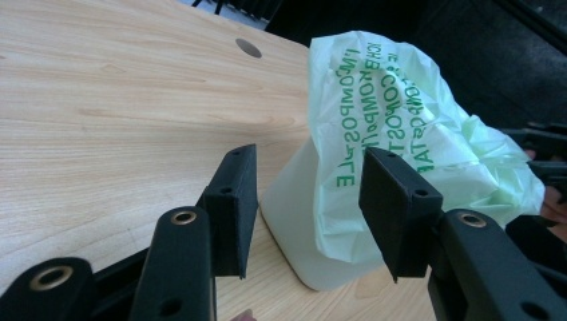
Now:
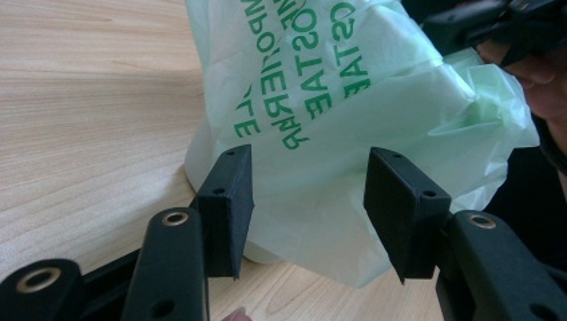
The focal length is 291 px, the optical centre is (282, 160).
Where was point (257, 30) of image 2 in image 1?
[344, 113]
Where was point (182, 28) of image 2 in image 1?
[249, 86]
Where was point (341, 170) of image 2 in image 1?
hidden
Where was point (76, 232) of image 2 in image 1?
hidden
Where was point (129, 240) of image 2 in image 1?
hidden
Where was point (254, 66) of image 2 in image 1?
[339, 139]
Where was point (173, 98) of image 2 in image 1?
hidden
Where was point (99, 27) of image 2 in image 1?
[198, 86]
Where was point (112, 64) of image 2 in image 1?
[208, 117]
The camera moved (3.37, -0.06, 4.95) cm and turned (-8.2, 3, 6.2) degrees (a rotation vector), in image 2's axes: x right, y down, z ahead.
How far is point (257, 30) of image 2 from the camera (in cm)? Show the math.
In image 1: (344, 113)
Lens distortion: small
Corrected for the turn = (344, 113) rotated by (8.2, -3, -6.2) degrees = (322, 64)
Shift in x = 322 − 257 = 65 px
Pixels from centre = 322 − 282 = 40 px
Depth = (focal length × move right − pixels from centre × move ahead) ÷ shift = (291 × 3.37 − 40 × 4.95) ÷ 65 = (980.67 − 198) ÷ 65 = 782.67 ÷ 65 = 12.0 cm
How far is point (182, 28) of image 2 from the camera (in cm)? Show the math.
In image 1: (249, 86)
Lens distortion: small
Corrected for the turn = (249, 86) rotated by (8.2, -3, -6.2) degrees = (221, 44)
Shift in x = 221 − 182 = 39 px
Pixels from centre = 221 − 282 = -61 px
Depth = (focal length × move right − pixels from centre × move ahead) ÷ shift = (291 × 3.37 − (-61) × 4.95) ÷ 39 = (980.67 − (-301.95)) ÷ 39 = 1282.62 ÷ 39 = 32.9 cm
